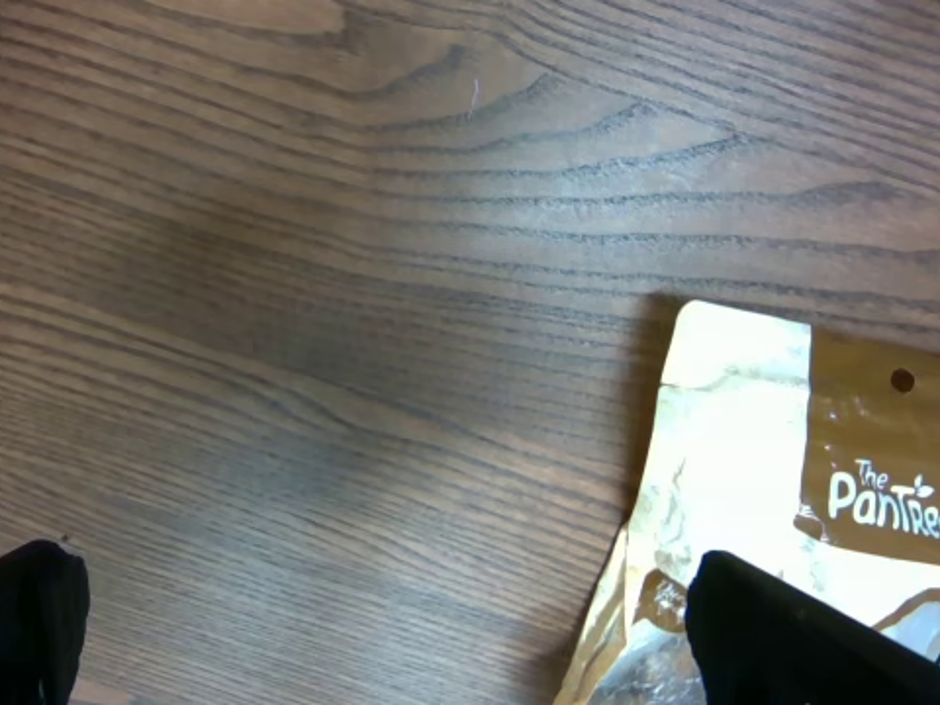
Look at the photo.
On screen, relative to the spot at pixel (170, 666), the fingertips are higher.
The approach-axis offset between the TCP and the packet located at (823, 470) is 8.5 centimeters.
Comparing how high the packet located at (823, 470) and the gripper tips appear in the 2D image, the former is higher.
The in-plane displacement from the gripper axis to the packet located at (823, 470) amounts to 13.4 centimeters right and 4.3 centimeters down.
